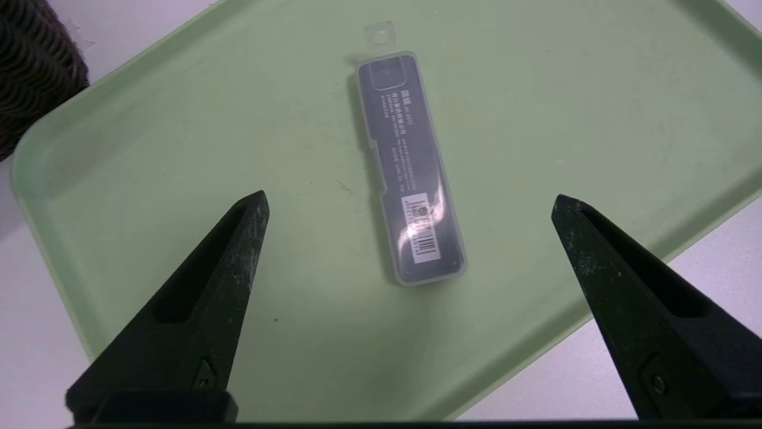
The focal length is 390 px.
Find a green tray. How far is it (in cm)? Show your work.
Pixel: (239, 120)
Edges: (24, 210), (738, 210)
Span in the image = 738 − 24 = 714 px
True span ≈ 38.4 cm
Depth = focal length × true span ÷ span in the image = 390 × 38.4 ÷ 714 = 21.0 cm
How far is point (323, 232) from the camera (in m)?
0.210
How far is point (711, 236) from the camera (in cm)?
19.1
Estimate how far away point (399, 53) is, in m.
0.213
